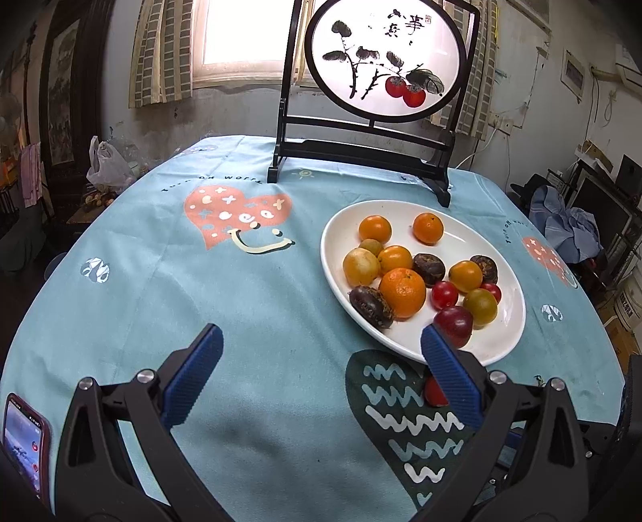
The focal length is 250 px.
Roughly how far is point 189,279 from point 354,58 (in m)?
0.45

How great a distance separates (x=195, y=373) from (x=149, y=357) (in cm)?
12.9

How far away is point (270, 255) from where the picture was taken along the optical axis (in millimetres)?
269

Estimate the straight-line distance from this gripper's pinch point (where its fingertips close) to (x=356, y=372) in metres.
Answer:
0.08

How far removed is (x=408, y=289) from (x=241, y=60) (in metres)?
1.19

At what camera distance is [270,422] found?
0.470 feet

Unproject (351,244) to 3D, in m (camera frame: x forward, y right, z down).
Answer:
(0.291, 0.036, -0.012)

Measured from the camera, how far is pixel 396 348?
0.17 metres

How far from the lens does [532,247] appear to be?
363 millimetres

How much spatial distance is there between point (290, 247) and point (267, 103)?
93.3 cm

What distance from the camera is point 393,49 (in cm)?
32.1

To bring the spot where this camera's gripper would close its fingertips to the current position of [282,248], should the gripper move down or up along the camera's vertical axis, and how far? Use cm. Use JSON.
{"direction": "up", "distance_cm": 4.2}

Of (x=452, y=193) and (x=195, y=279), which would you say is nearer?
(x=195, y=279)

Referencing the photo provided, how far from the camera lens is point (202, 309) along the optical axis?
203 mm

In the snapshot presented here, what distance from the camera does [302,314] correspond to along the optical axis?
0.22 m

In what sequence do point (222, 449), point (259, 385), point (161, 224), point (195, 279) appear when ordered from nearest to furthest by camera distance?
point (222, 449), point (259, 385), point (195, 279), point (161, 224)

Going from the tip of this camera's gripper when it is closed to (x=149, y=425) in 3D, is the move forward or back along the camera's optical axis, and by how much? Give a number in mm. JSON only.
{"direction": "back", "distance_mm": 88}

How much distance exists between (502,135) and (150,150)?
185.5 centimetres

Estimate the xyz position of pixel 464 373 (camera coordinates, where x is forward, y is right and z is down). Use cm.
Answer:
(7.0, 5.2, 4.3)

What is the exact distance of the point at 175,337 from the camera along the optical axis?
6.94 inches

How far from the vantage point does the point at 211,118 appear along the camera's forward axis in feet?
3.10

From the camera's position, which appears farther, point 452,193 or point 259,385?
point 452,193

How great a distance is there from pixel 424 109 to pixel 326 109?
0.69 m

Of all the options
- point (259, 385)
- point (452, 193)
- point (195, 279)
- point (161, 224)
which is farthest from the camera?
point (452, 193)

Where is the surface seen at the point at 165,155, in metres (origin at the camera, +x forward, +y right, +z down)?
(1.012, -0.803, -0.509)

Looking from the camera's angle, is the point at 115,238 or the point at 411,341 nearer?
the point at 411,341

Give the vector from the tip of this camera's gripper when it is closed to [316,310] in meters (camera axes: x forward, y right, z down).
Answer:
(0.089, -0.004, 0.016)
